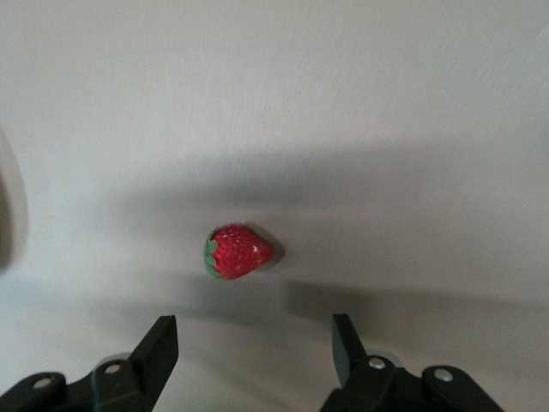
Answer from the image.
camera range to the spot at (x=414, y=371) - 17.2 centimetres
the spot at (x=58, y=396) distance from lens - 10.0 centimetres
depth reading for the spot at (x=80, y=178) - 26.7 centimetres
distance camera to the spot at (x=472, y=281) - 15.2 centimetres
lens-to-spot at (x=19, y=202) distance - 31.9 centimetres
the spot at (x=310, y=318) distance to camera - 19.6 centimetres
